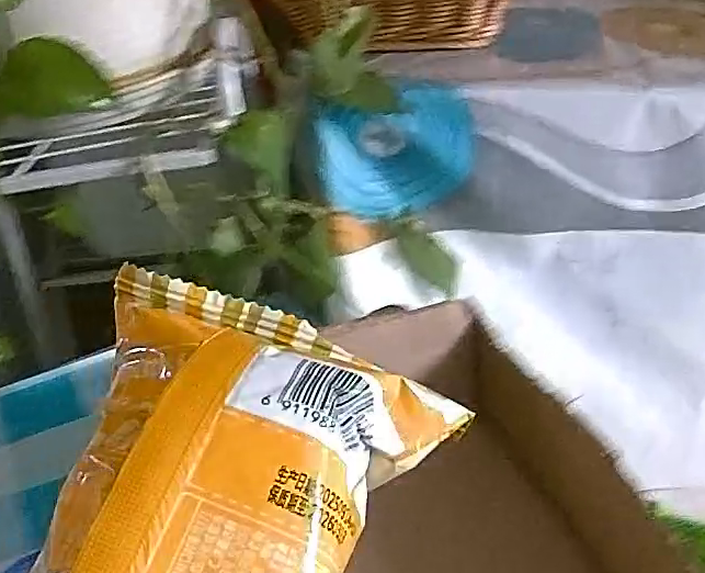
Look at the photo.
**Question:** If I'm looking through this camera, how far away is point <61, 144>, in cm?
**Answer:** It's roughly 44.5 cm from the lens.

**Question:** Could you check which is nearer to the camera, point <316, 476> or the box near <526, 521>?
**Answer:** Point <316, 476>, it seems.

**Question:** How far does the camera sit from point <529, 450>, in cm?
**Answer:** It's 38.2 cm away.

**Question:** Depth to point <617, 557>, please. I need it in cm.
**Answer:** The depth is 31.8 cm.

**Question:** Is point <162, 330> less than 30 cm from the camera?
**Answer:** Yep.

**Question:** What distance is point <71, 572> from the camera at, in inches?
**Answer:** 4.2 in from the camera.

